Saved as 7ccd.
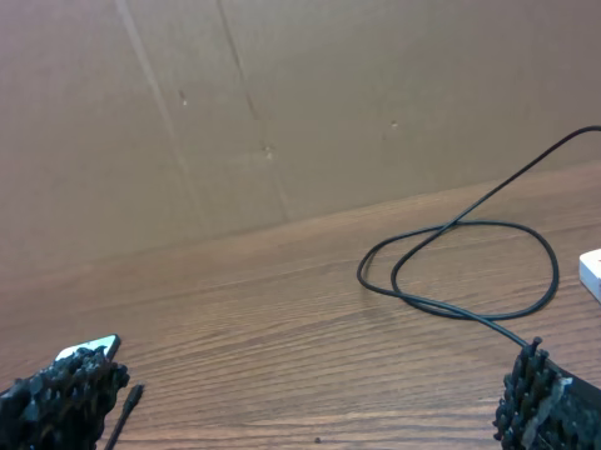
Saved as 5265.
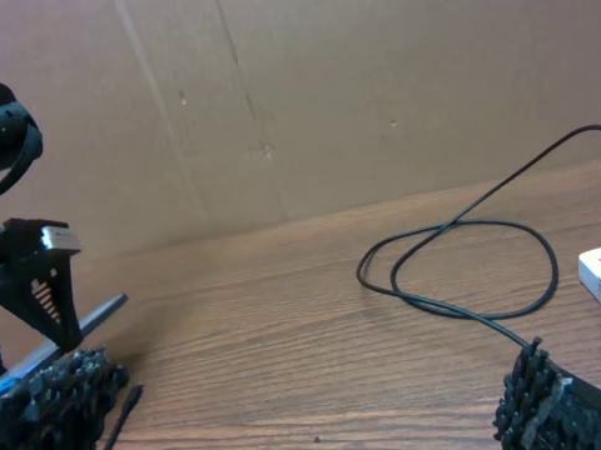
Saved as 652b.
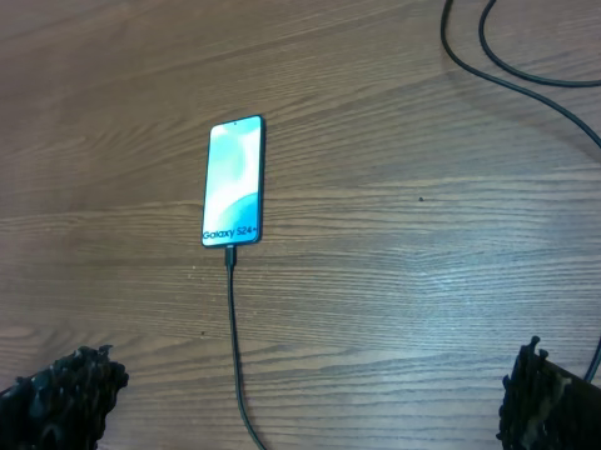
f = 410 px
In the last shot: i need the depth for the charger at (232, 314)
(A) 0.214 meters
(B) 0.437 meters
B
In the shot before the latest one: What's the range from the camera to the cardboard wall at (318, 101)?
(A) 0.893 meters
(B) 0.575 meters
B
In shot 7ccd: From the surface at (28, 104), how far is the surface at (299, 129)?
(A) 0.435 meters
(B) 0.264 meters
A
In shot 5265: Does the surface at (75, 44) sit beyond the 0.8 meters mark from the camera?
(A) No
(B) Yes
A
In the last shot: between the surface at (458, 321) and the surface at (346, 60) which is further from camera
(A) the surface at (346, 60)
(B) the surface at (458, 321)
A
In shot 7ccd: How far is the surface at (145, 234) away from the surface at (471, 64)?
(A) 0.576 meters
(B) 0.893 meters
A
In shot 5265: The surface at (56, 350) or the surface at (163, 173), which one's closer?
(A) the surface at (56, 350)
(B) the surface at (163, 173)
A
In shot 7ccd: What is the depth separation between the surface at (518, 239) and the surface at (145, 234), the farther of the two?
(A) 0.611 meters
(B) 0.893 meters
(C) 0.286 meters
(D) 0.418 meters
C
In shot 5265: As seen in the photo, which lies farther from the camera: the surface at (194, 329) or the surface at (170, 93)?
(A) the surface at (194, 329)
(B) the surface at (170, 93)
B
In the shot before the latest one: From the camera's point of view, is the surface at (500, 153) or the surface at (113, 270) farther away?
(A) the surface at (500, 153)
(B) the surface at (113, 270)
B
